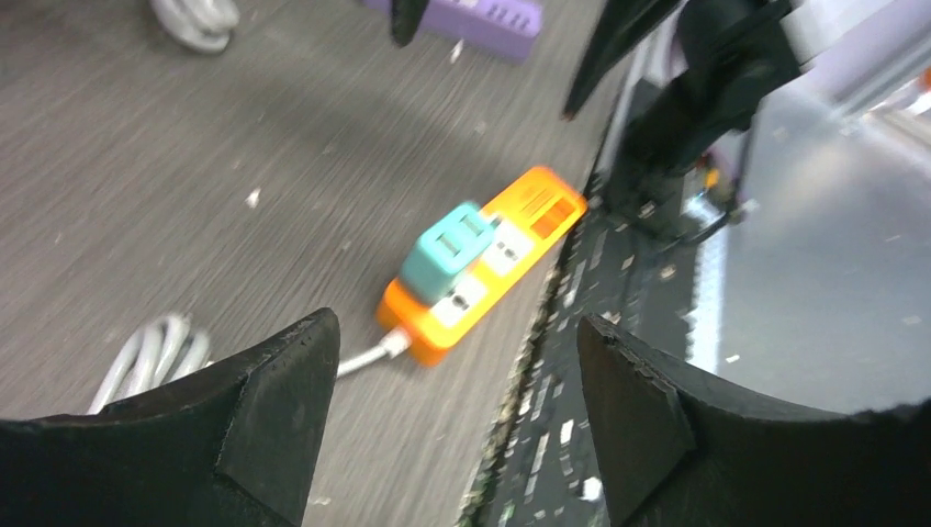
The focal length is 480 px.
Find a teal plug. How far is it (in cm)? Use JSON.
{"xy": [453, 242], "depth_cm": 22.7}
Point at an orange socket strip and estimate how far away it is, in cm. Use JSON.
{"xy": [538, 208], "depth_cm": 31.7}
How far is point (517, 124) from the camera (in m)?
0.400
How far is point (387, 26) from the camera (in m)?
0.407
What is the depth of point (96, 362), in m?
0.222
